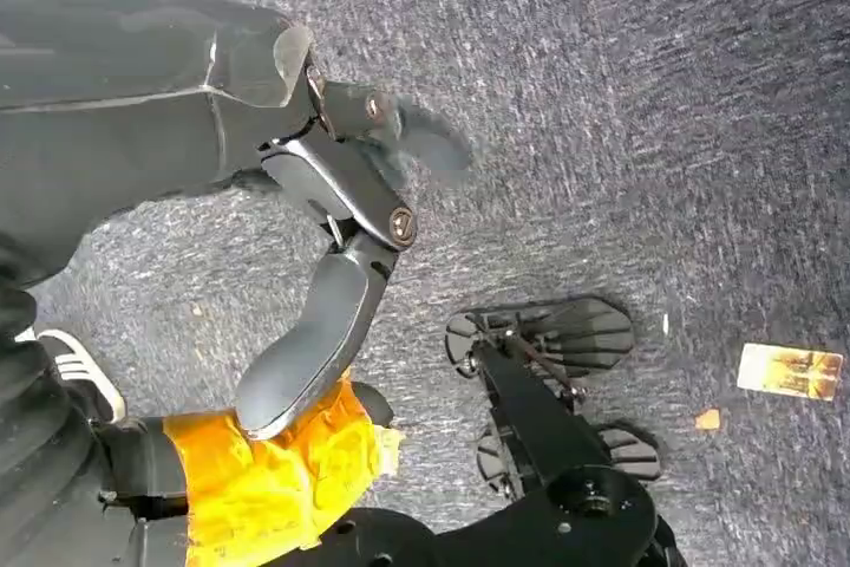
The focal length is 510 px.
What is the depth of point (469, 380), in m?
0.707
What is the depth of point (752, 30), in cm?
47.7
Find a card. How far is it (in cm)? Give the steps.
Position in the image: (788, 372)
Edges: (786, 395), (792, 348)
Size in the image = √((792 − 786)² + (395 − 348)²) = 47 px
Physical size ≈ 5.3 cm
Distance from the camera = focal length × physical size ÷ size in the image = 510 × 5.3 ÷ 47 = 57.5 cm
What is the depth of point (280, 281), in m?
0.822
